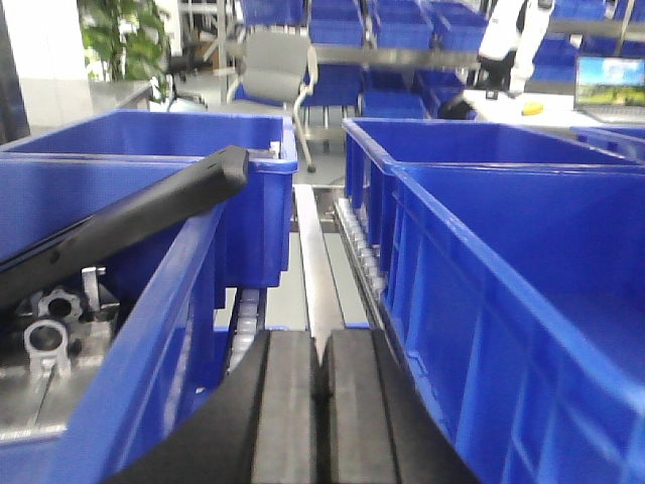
The distance separating the black bar @ (131,212) and the surface at (231,325) is roughly twenty centimetres.
The Euclidean distance from the surface at (364,428) to the surface at (44,289) measures forty-five centimetres.
The distance from the camera to the black bar @ (131,212) is forty-one centimetres.
The distance between the lens and the surface at (269,223) is fifty-eight centimetres.
